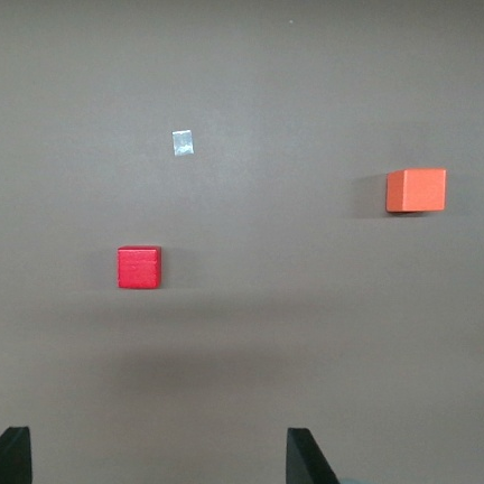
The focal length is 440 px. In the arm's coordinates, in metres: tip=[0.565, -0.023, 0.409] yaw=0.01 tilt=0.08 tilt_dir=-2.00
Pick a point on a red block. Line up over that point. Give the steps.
Red block: at (140, 262)
Going straight down, the gripper lands at: (190, 270)
Error right in the picture ≈ -0.058 m
Error up in the picture ≈ 0.018 m
Picture right, in the arm's axes = (cos(yaw), sin(yaw)) = (cos(0.01), sin(0.01)) = (1.000, 0.010)
Picture up, in the arm's axes = (-sin(yaw), cos(yaw)) = (-0.010, 1.000)
Move = error right * picture right + error up * picture up = -0.058 * (1.000, 0.010) + 0.018 * (-0.010, 1.000) = (-0.058, 0.017) m
Goal = tip + move = (0.565, -0.023) + (-0.058, 0.017) = (0.507, -0.006) m
Distance to move = sqrt((-0.058)^2 + 0.017^2) = 0.060 m
Lined up before the move (within 0.02 m)? 0.060 >= 0.02, so no
